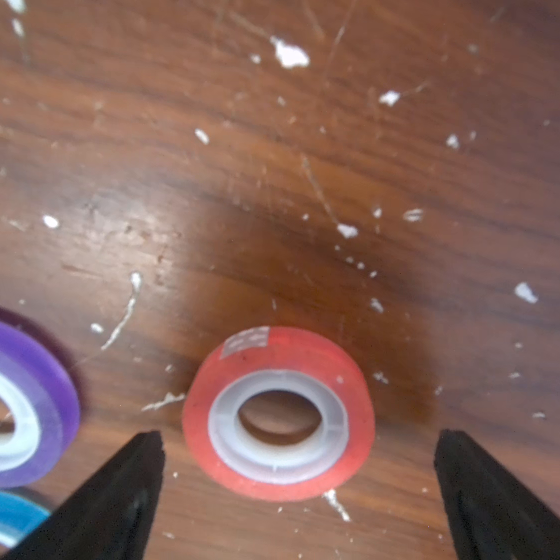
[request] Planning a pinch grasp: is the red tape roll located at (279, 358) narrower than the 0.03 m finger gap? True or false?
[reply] False.
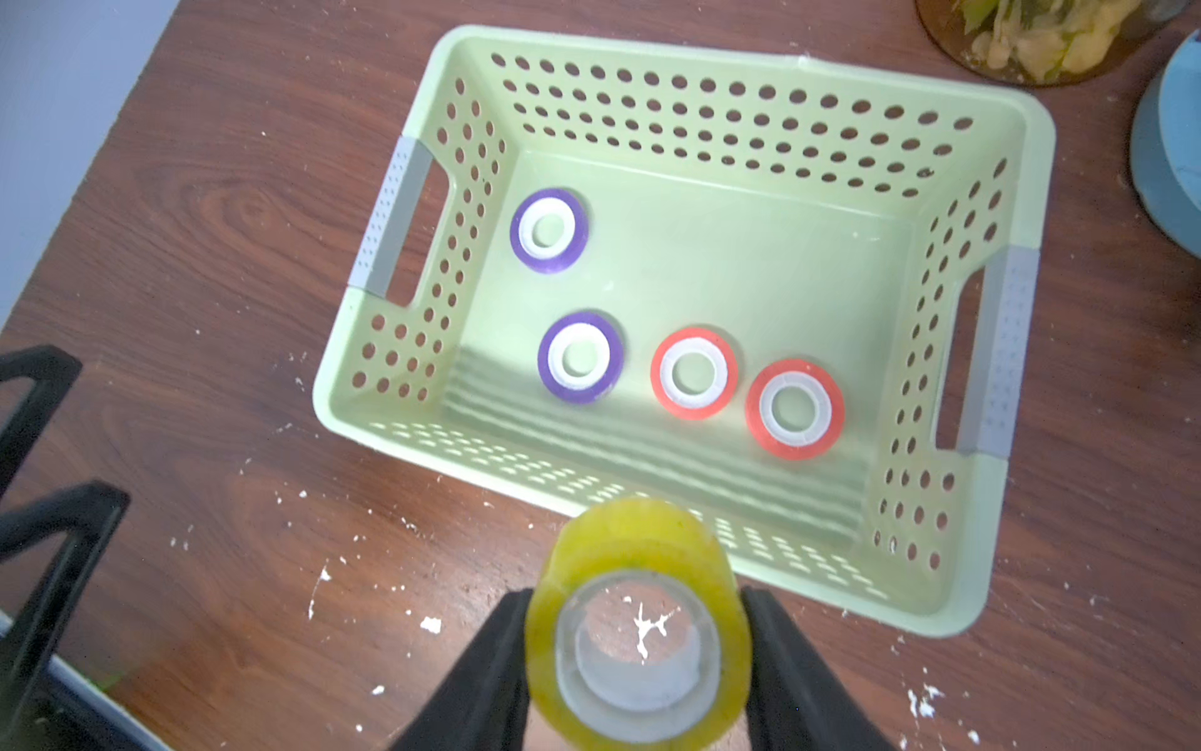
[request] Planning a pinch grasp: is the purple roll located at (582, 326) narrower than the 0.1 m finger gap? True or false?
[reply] True.
